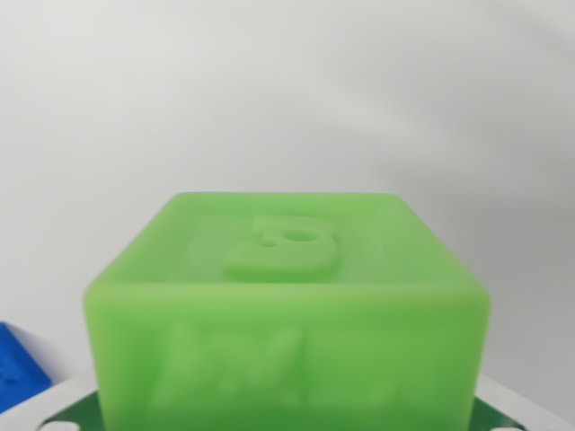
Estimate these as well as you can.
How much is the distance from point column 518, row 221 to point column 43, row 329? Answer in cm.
~30.1 centimeters
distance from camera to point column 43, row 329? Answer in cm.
~29.2 centimeters
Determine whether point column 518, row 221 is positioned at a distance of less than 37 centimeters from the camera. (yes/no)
yes
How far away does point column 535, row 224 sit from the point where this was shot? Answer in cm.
~27.2 centimeters
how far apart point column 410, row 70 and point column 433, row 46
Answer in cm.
~1.7 centimeters
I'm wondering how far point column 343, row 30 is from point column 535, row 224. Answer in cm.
~15.9 centimeters
